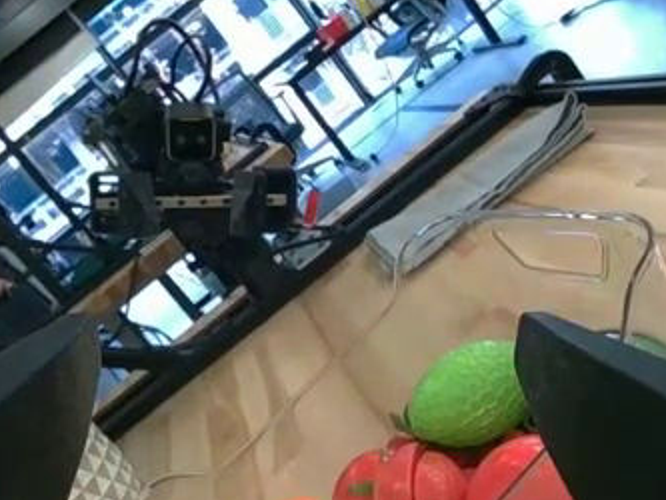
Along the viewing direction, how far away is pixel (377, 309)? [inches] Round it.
24
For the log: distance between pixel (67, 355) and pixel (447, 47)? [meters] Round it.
3.99
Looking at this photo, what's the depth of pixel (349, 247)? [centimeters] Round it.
77
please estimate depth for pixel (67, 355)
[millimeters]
87
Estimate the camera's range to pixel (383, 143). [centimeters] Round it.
365
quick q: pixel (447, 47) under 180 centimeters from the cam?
no
